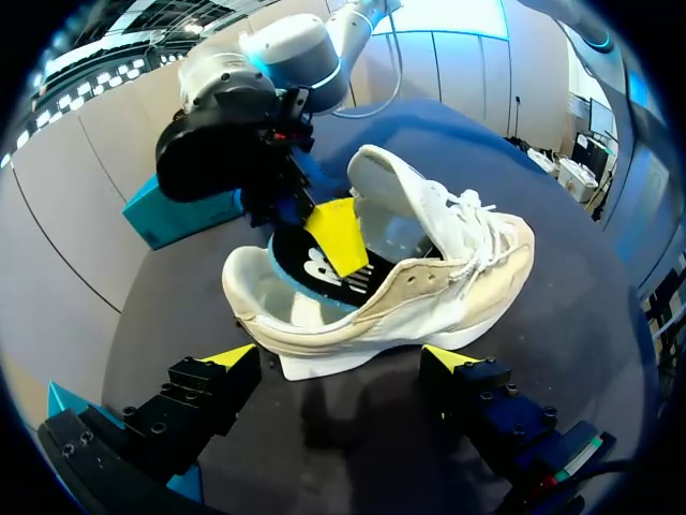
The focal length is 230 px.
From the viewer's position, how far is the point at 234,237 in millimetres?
359

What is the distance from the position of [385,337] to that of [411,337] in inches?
0.93

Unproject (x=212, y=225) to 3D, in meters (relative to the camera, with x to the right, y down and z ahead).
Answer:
(-0.260, -0.076, 0.404)

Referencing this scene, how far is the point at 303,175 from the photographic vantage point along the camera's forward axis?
0.122m

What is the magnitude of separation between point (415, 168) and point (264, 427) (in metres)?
0.438

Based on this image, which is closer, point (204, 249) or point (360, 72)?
point (204, 249)

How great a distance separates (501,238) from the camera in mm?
147

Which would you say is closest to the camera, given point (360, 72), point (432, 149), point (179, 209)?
point (179, 209)

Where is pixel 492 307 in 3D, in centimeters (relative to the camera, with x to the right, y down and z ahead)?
(12.4, 3.6, 15.2)

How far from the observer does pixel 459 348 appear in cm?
17.4

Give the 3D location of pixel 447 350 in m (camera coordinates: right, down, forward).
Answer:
(0.093, 0.076, 0.173)

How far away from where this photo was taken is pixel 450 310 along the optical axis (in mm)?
147

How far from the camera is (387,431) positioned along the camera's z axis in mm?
145

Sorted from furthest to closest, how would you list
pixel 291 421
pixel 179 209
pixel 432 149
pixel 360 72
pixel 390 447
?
pixel 360 72, pixel 432 149, pixel 179 209, pixel 291 421, pixel 390 447

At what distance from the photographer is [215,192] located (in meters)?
0.144

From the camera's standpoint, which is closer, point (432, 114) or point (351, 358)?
point (351, 358)

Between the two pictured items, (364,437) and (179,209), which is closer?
(364,437)

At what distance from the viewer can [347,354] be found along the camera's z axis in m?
0.174

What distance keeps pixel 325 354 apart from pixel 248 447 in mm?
136

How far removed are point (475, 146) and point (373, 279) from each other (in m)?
0.476

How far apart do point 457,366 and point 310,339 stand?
0.086 meters

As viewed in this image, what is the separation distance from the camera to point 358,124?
0.600 metres

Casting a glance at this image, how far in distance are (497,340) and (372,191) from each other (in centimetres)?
17.7
